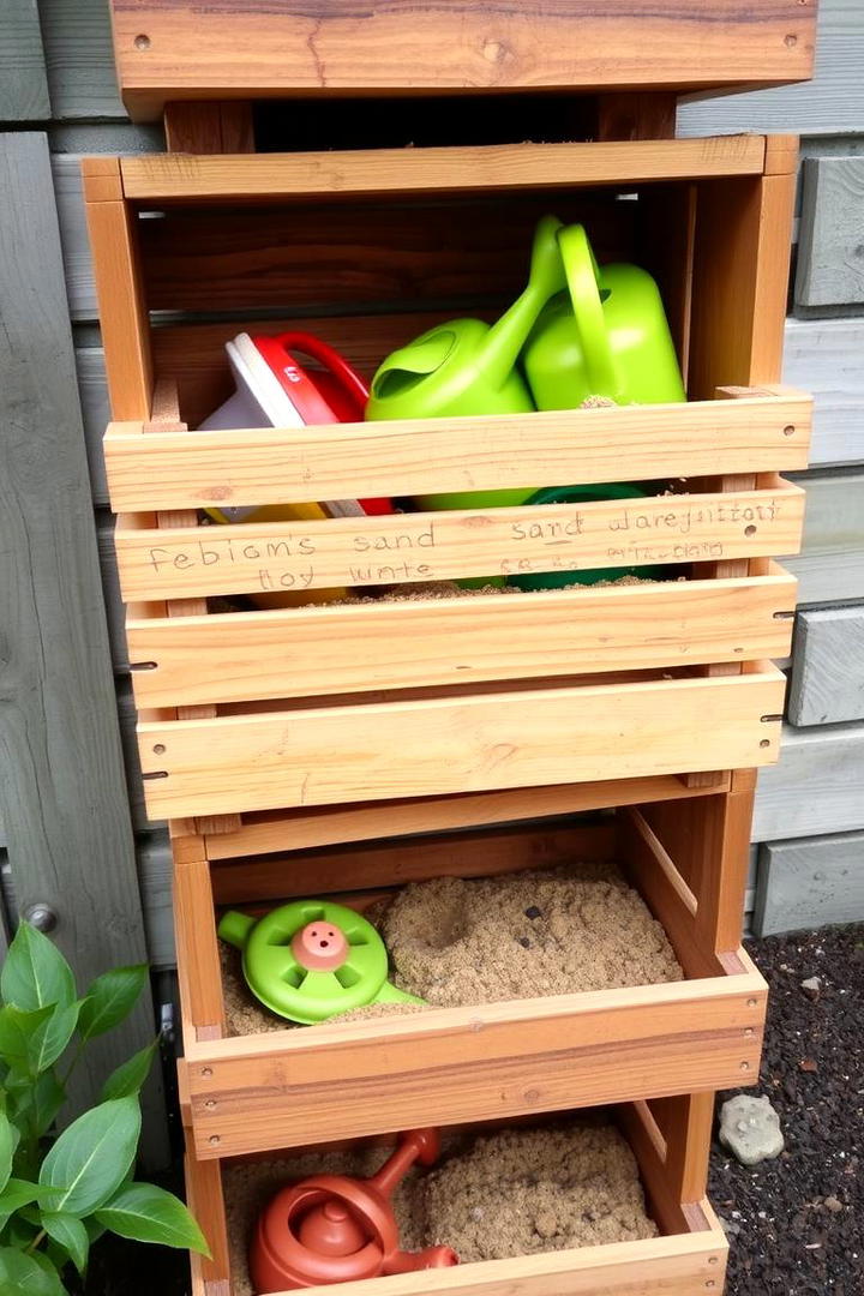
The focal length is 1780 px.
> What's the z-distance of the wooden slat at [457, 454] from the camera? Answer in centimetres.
116.4 centimetres.
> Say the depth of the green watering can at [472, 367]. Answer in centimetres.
122.9 centimetres.
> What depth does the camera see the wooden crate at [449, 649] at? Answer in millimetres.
1207 millimetres.
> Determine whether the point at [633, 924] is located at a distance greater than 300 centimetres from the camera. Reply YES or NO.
NO.
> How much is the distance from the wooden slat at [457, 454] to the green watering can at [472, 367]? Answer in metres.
0.094 metres.
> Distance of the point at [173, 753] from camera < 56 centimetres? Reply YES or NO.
NO.
